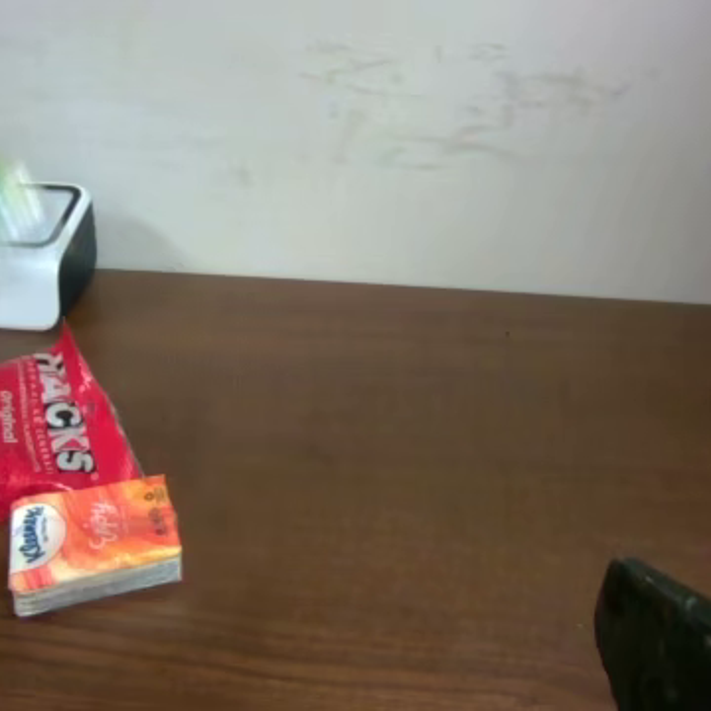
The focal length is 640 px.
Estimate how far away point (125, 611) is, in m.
0.293
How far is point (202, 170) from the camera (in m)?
0.597
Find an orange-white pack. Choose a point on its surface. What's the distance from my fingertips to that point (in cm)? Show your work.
Where the fingertips would meet: pixel (281, 588), depth ≈ 9.5 cm
Orange-white pack: pixel (97, 550), depth ≈ 28.6 cm
Forward = object depth − fingertip depth = 28.6 − 9.5 = 19.1 cm
Right of the fingertips ≈ -8.3 cm
Down from the fingertips ≈ 5.3 cm
Distance = √(forward² + right² + down²) = √(19.1² + (-8.3)² + 5.3²) = 21.5 cm
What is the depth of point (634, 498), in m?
0.374
